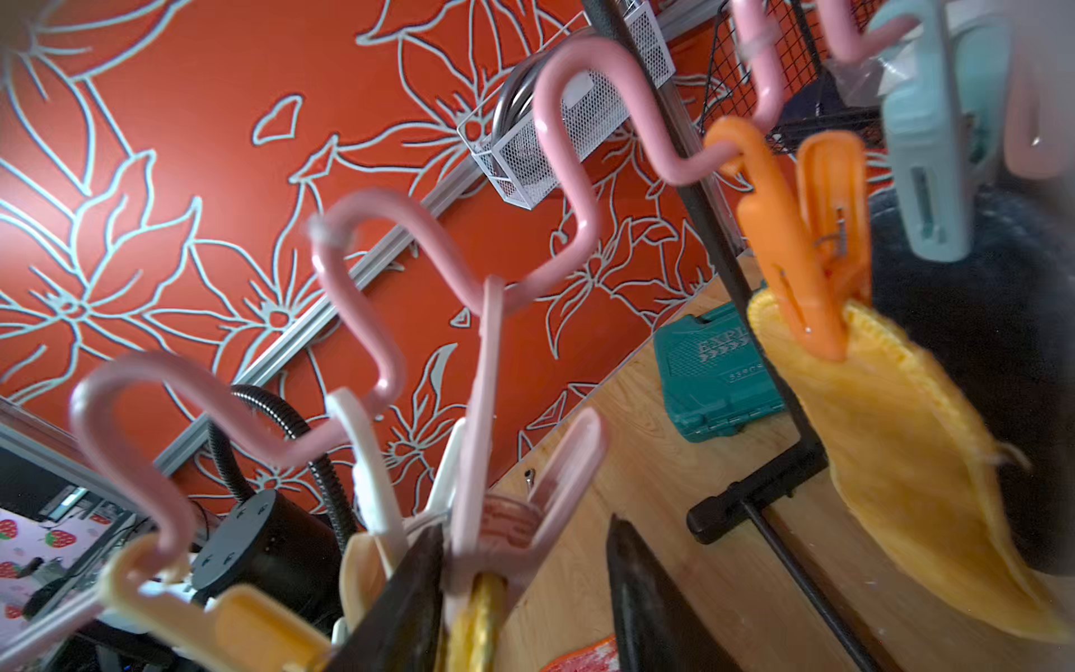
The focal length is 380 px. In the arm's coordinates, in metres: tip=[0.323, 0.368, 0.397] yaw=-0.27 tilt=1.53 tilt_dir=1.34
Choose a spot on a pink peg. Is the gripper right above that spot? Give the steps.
Pink peg: pixel (567, 465)
Where the gripper would land: (549, 561)
Gap right in the image: about 0.013 m
Gap up in the image: about 0.017 m
Image right, in the arm's axes = (cos(yaw), sin(yaw)) = (cos(-0.27), sin(-0.27)) = (0.964, -0.267)
Image up, in the arm's axes = (-sin(yaw), cos(yaw)) = (0.267, 0.964)
Move = gap right * image right + gap up * image up = 0.013 * (0.964, -0.267) + 0.017 * (0.267, 0.964) = (0.017, 0.013) m
New position = tip + move = (0.323, 0.368) + (0.017, 0.013) = (0.340, 0.381) m
Length of the move = sqrt(0.017^2 + 0.013^2) = 0.021 m
Lined up (within 0.02 m)? 0.021 >= 0.02, so no
